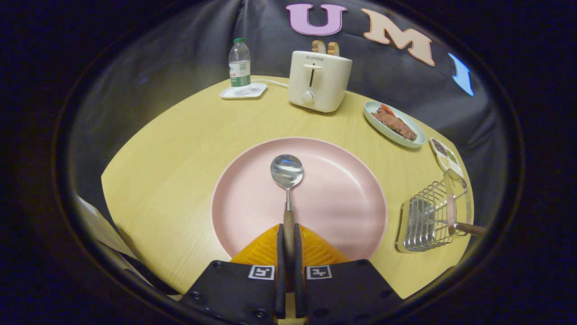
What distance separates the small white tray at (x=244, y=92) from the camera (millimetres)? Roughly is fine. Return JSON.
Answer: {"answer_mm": 377}
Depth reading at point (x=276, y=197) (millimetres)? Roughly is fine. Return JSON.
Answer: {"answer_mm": 181}
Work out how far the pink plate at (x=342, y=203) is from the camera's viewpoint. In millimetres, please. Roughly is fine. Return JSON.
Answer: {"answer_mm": 180}
